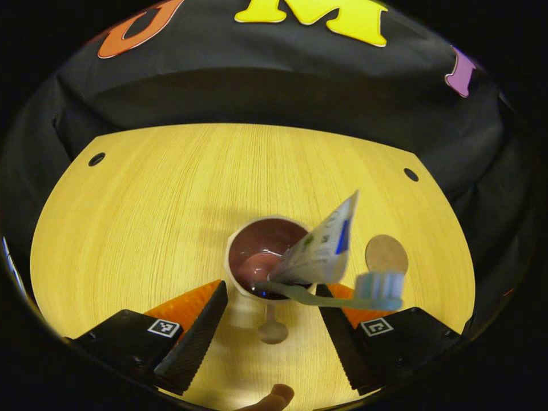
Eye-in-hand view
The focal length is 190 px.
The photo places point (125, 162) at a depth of 0.272 meters.
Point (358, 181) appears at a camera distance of 0.313 meters.
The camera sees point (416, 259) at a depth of 0.226 meters.
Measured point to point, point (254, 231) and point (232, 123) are 0.370 meters apart.
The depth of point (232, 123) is 0.396 meters.
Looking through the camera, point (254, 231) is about 0.141 meters away.
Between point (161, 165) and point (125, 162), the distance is 0.103 meters.
